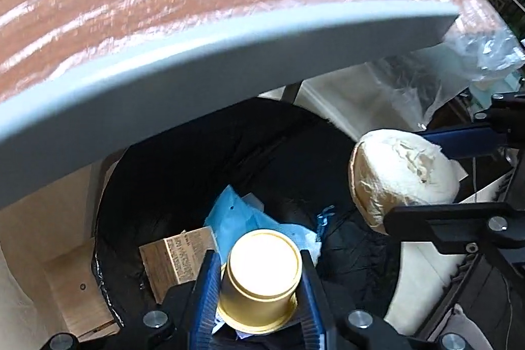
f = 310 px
1. How wide should I open the fingers to get around the yellow cap? A rough figure will do. Write numbers in words.
one inch
